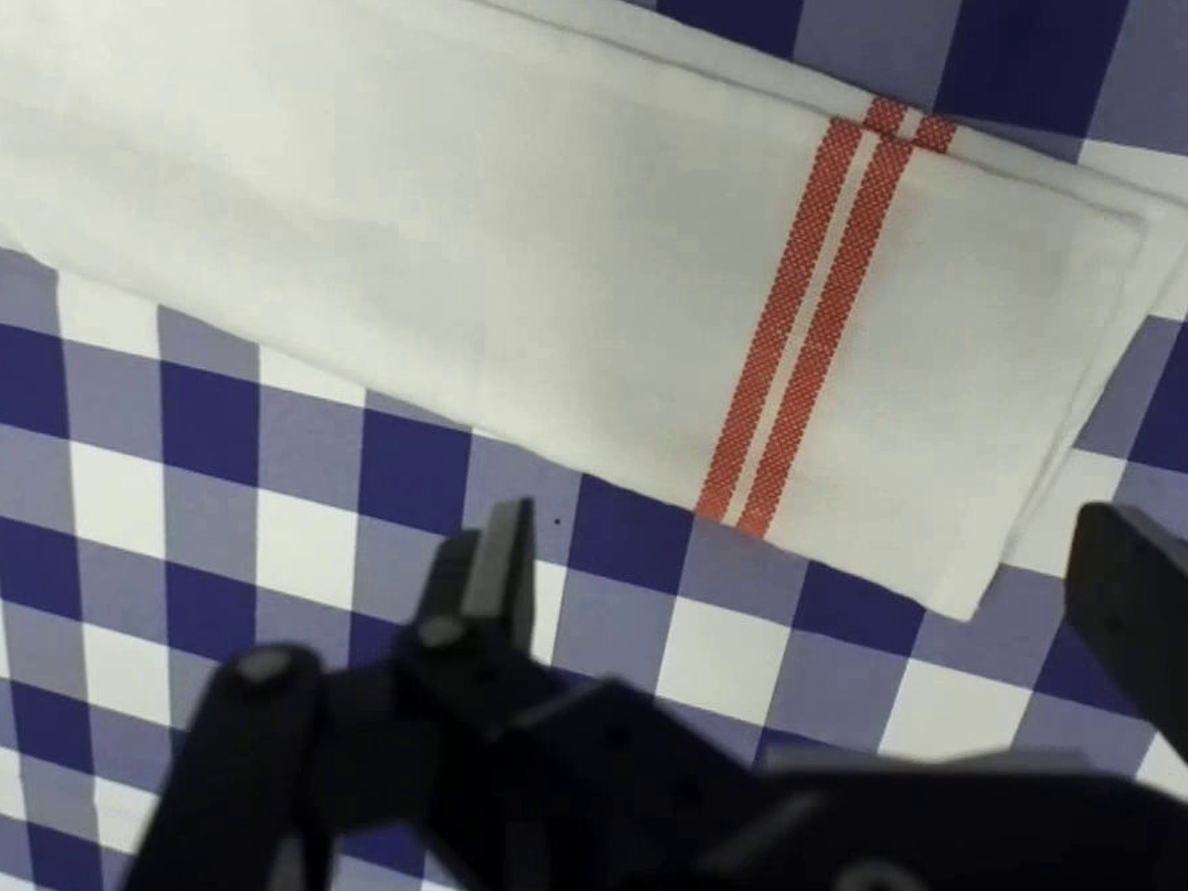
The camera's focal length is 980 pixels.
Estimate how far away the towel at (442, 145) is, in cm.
32.3
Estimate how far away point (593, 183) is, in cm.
29.8
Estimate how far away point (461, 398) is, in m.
0.333
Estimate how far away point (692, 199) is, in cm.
29.3
